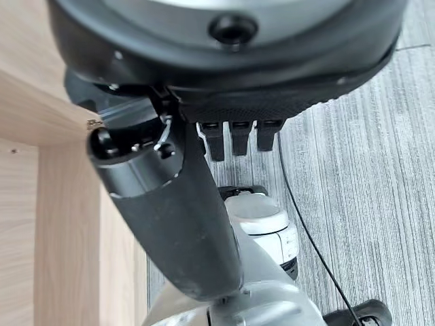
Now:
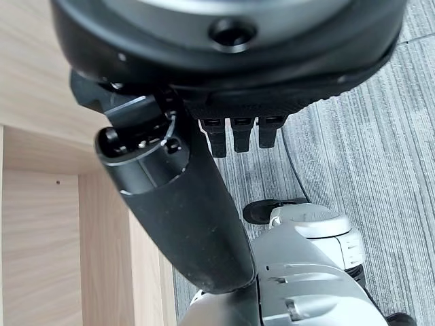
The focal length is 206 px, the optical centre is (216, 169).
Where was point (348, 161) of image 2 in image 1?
[336, 154]
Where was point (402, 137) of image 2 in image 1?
[385, 136]
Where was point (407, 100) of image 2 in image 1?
[393, 102]
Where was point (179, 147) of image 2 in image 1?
moved
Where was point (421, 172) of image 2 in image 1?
[400, 169]
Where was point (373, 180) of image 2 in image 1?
[357, 174]
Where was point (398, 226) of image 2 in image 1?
[376, 217]
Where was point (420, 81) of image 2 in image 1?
[405, 86]
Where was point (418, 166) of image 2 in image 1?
[397, 164]
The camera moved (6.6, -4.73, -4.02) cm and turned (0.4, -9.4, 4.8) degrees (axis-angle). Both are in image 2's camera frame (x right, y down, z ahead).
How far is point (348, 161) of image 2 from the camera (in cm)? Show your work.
In image 1: (336, 154)
Lens distortion: small
Without the rotation = (336, 154) rotated by (-0.4, 9.4, -4.8) degrees = (384, 141)
Parallax in x = 384 - 348 = 36 px
Pixels from centre = 384 - 216 = 168 px
Depth = (focal length * move right - pixels from centre * move ahead) / parallax = (206 * 6.6 - 168 * (-4.02)) / 36 = (1359.6 - (-675.36)) / 36 = 2034.96 / 36 = 56.5 cm
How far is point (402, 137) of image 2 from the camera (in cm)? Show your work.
In image 1: (385, 136)
Lens distortion: small
Without the rotation = (385, 136) rotated by (-0.4, 9.4, -4.8) degrees = (446, 114)
Parallax in x = 446 - 402 = 44 px
Pixels from centre = 446 - 216 = 230 px
Depth = (focal length * move right - pixels from centre * move ahead) / parallax = (206 * 6.6 - 230 * (-4.02)) / 44 = (1359.6 - (-924.6)) / 44 = 2284.2 / 44 = 51.9 cm
